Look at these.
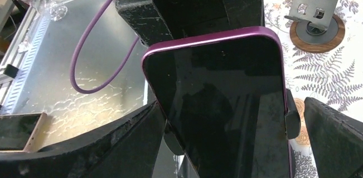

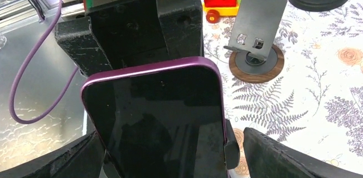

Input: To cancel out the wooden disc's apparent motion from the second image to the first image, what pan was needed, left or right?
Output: right
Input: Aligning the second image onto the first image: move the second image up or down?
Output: up
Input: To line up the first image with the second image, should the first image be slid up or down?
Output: down
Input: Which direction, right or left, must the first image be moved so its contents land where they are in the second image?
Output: left
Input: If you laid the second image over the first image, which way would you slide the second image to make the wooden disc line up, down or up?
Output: up
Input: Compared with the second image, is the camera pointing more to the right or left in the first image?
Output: left
